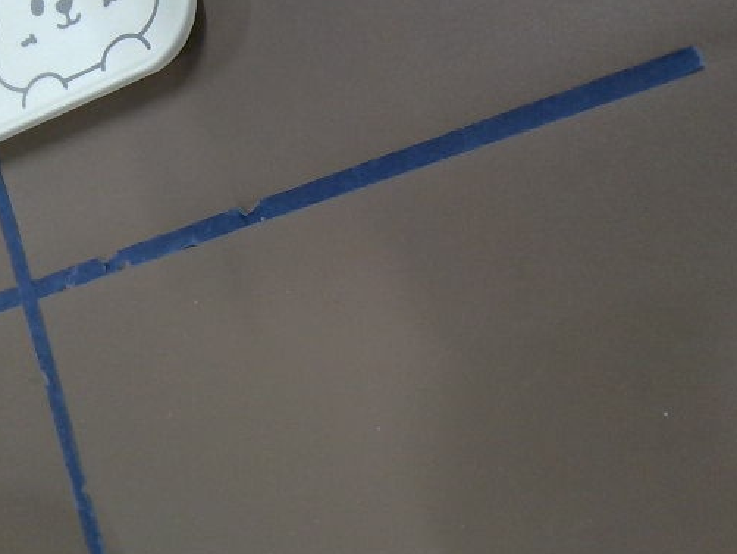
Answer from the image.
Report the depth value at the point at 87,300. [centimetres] 33.7cm
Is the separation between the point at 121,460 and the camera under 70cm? yes
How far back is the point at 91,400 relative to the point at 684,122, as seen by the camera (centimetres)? 9.0cm
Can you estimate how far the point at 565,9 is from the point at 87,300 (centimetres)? 25.7cm
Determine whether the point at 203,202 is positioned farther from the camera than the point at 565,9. yes
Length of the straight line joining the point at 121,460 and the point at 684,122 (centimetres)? 29.5cm
